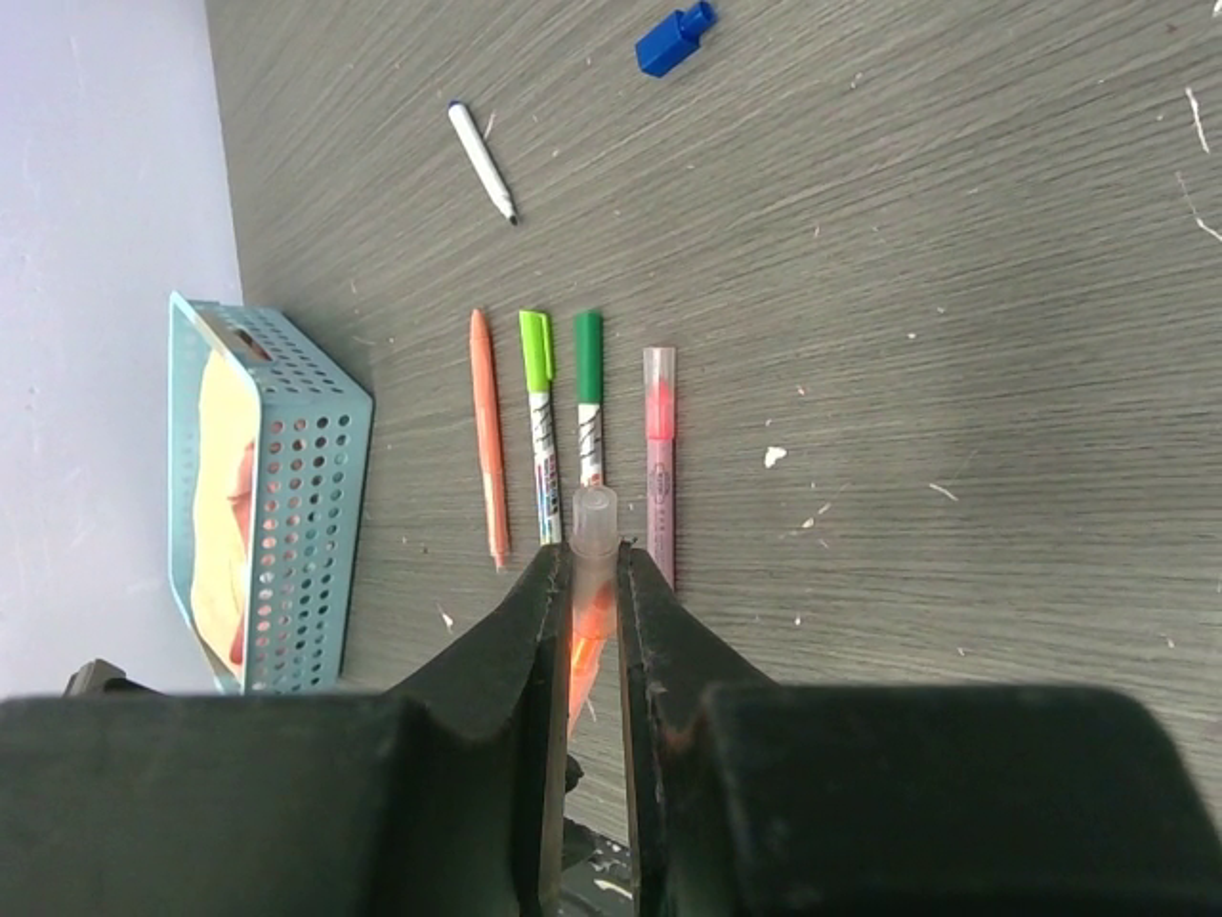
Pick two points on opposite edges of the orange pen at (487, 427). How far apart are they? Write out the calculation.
True size ≈ 14.3 cm
Endpoints: (477, 310), (501, 568)
Apparent size = √((501 − 477)² + (568 − 310)²) = 259 px
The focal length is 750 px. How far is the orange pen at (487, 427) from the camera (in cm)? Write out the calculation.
Distance from the camera = focal length × true size / apparent size = 750 × 14.3 / 259 = 41.4 cm
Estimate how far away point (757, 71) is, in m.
0.270
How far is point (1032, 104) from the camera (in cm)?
20.6
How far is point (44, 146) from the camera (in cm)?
66.1
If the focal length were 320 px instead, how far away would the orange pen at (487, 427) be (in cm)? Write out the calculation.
Distance from the camera = focal length × true size / apparent size = 320 × 14.3 / 259 = 17.7 cm
